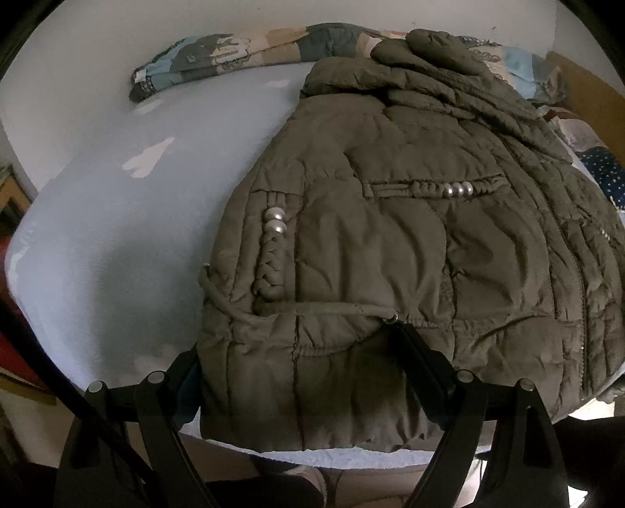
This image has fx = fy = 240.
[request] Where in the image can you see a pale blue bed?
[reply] [117, 235]
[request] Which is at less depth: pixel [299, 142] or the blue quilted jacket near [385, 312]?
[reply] Not in the image.
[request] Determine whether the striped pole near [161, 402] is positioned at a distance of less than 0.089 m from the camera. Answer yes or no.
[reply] No striped pole visible.
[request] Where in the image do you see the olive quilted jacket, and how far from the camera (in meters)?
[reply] [371, 242], 0.120 m
